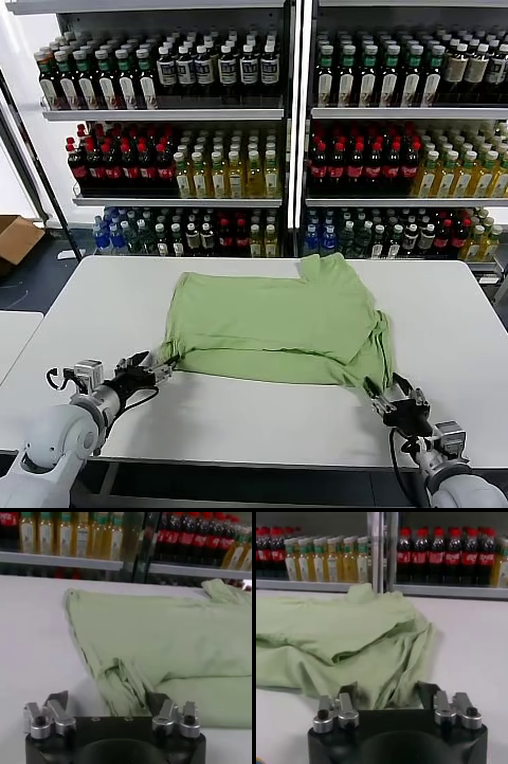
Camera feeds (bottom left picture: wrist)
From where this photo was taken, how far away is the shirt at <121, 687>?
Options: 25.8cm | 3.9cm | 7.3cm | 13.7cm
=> 25.8cm
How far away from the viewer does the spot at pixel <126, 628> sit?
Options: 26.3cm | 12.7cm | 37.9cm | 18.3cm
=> 37.9cm
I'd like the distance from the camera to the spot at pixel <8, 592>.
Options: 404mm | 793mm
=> 404mm
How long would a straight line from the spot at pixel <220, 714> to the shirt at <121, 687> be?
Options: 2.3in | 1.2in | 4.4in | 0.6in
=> 4.4in
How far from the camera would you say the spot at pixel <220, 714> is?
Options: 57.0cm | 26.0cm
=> 26.0cm
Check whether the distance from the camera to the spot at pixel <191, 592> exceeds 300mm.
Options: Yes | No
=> Yes
